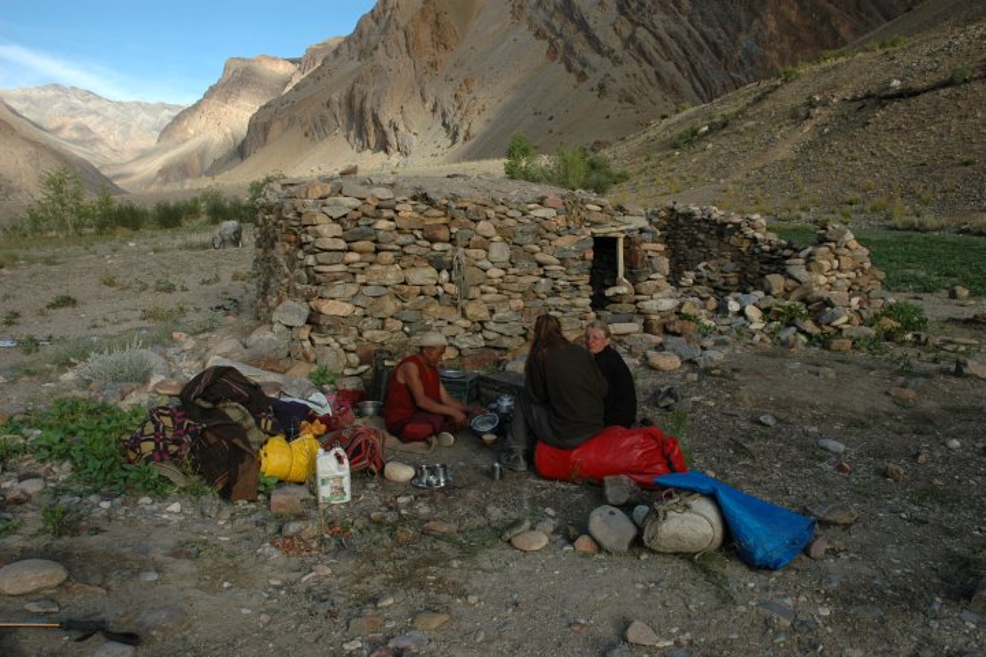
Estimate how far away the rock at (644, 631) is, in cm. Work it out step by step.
Endpoints: (625, 629), (660, 641)
Physical size ≈ 13.6 cm
Size in pixels = √((660 - 625)² + (641 - 629)²) = 37 px
Focal length ≈ 740 px
Depth = focal length × physical size / size in pixels = 740 × 13.6 / 37 = 272.0 cm
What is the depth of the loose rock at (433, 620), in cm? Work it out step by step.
Endpoints: (414, 620), (449, 619)
Physical size ≈ 13.6 cm
Size in pixels = √((449 - 414)² + (620 - 619)²) = 35 px
Depth = focal length × physical size / size in pixels = 740 × 13.6 / 35 = 287.5 cm
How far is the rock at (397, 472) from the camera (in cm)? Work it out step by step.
Endpoints: (383, 472), (415, 472)
Physical size ≈ 18.6 cm
Size in pixels = 415 - 383 = 32 px
Depth = focal length × physical size / size in pixels = 740 × 18.6 / 32 = 430.1 cm
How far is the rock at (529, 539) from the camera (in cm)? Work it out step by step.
Endpoints: (510, 543), (549, 538)
Physical size ≈ 18.5 cm
Size in pixels = √((549 - 510)² + (543 - 538)²) = 39 px
Depth = focal length × physical size / size in pixels = 740 × 18.5 / 39 = 351.0 cm
